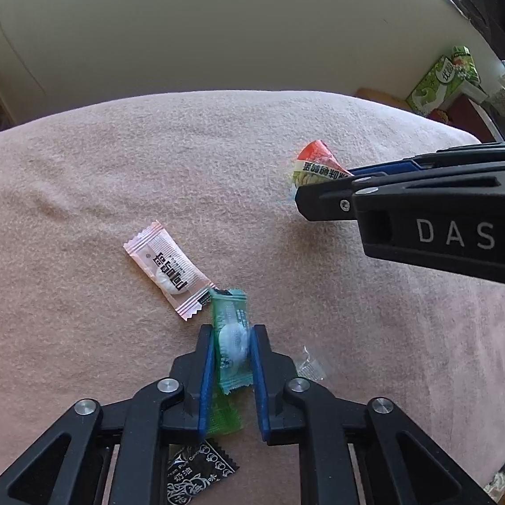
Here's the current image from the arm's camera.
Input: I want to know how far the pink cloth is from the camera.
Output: About 11.2 centimeters.
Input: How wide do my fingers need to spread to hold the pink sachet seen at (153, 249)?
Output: About 2.0 centimeters.
